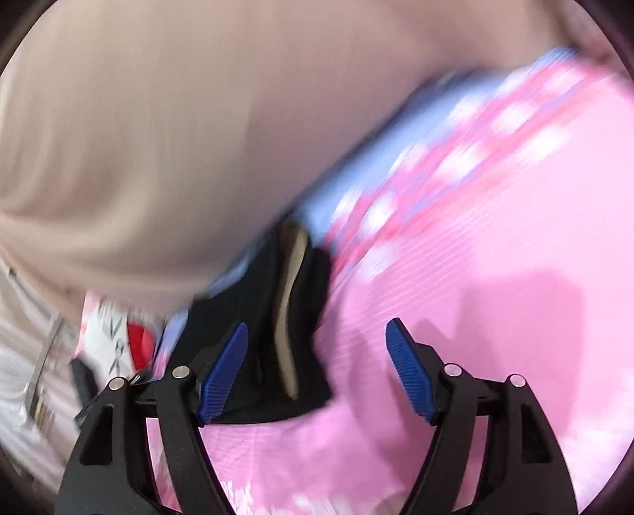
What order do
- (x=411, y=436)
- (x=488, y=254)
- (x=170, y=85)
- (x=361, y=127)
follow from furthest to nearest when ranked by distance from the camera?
1. (x=361, y=127)
2. (x=170, y=85)
3. (x=488, y=254)
4. (x=411, y=436)

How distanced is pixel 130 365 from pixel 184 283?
0.45 m

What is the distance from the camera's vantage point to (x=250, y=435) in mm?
194

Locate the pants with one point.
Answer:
(258, 337)

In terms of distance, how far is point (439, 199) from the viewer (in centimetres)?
18.8

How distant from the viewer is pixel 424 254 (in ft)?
0.58

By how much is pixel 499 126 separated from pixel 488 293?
0.17m

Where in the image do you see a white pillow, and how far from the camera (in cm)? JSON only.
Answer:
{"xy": [119, 341], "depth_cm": 58.1}

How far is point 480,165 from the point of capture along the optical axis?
16.8 cm

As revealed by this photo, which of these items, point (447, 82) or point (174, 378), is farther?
point (447, 82)

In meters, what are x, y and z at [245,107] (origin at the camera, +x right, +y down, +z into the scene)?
(-0.075, -0.164, 0.215)

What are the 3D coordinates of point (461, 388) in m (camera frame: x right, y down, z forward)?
(0.049, 0.043, 0.063)

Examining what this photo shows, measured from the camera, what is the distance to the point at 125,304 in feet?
1.95

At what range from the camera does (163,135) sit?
20.9cm

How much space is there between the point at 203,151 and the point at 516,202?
0.31 meters

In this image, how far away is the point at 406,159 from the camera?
0.24 metres

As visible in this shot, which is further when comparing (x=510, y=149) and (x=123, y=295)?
(x=123, y=295)

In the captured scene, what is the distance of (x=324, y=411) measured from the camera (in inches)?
6.30

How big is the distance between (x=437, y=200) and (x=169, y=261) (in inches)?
16.82
